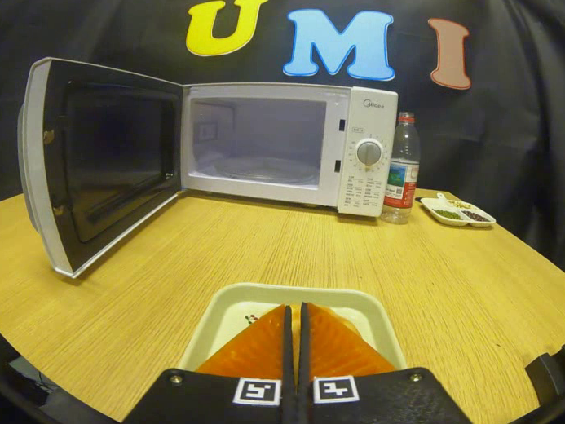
The distance from the camera to the white boxy microwave at [289, 143] is 50 cm.
The white boxy microwave at [289, 143] lies at a distance from the door at [103, 164] of about 34 cm.
The range from the camera to the cream rectangular tray at [232, 310] is 22 cm.
The counter at [93, 289] and the cream rectangular tray at [232, 310] are 16 cm apart.
From the viewpoint of this photo, the door at [103, 164] is 27 cm away.
Of the two, the counter at [93, 289] and pixel [284, 161], the one nearest the camera is the counter at [93, 289].
The distance from the camera to pixel [127, 335] is 17 cm.
Pixel [244, 116] has a depth from the camera of 49 cm.
